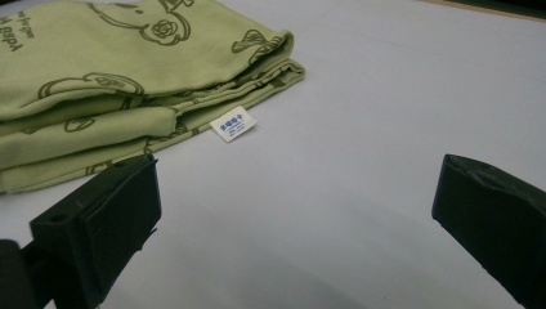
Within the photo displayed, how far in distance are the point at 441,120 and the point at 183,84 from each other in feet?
0.60

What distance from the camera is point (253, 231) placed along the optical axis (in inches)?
5.44

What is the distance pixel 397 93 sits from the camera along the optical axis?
8.86 inches

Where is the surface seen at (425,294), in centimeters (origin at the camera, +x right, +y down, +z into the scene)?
(6.6, 6.0, 12.0)

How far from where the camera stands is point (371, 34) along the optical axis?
0.30 meters

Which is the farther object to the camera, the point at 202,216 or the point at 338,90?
the point at 338,90

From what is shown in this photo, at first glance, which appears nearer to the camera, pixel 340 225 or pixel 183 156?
pixel 340 225

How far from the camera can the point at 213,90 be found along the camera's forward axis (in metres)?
0.20

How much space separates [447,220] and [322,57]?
0.21 metres

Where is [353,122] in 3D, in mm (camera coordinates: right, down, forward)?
(57, -22, 198)

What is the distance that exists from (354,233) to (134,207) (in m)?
0.10

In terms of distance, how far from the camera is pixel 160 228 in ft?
0.45

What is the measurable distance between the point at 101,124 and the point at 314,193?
127 mm

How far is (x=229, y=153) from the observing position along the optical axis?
0.571ft

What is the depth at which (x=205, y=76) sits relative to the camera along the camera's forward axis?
195mm

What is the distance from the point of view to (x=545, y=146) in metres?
0.19

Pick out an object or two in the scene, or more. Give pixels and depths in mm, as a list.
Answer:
- small white tag (232, 122): 190 mm

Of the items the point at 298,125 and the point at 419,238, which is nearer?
the point at 419,238
